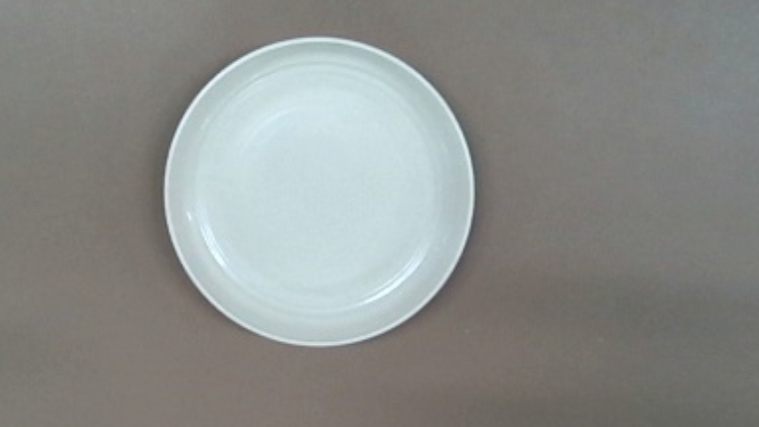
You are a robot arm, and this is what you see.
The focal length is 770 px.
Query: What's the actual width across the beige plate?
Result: The estimated width of the beige plate is 20.1 centimetres.
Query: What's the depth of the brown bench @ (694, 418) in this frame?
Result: The estimated depth of the brown bench from the camera is 54.7 centimetres.
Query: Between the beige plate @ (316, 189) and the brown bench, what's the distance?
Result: The beige plate and the brown bench sit about 31.6 centimetres from each other.
